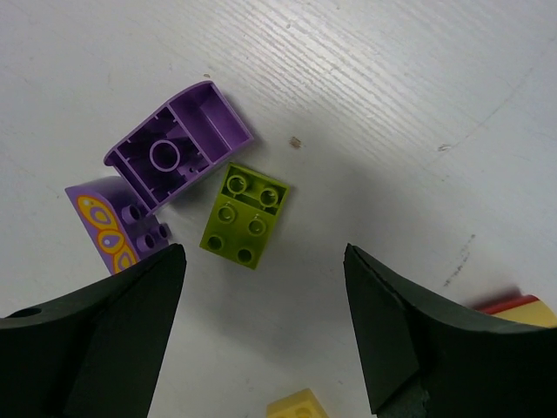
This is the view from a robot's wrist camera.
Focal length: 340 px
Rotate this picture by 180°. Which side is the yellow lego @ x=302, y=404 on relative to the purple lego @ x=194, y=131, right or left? left
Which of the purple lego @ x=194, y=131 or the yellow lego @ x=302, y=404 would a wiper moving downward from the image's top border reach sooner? the purple lego
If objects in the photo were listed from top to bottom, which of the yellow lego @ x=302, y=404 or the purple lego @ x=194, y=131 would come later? the yellow lego
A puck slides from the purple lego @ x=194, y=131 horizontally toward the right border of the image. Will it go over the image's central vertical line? yes
